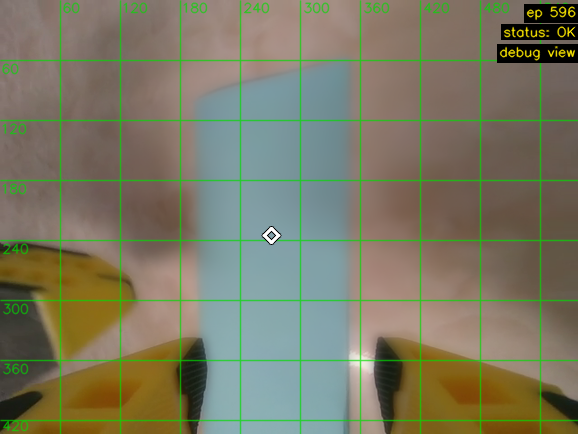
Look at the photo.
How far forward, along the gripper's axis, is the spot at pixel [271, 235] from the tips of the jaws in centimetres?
8.3 centimetres
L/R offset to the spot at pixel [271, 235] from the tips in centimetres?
0.9 centimetres left
